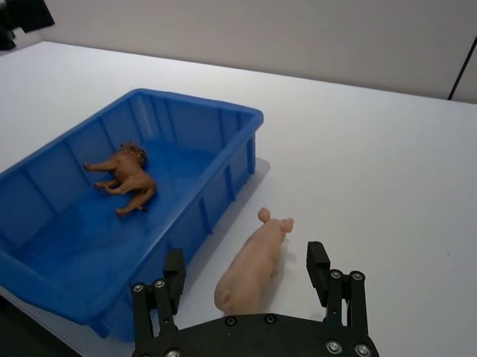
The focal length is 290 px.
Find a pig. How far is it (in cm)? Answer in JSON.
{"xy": [239, 289], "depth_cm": 18.8}
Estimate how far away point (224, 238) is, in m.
0.278
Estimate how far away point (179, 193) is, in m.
0.324
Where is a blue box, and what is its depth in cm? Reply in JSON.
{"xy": [71, 256], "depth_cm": 27.1}
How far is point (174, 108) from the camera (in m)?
0.351
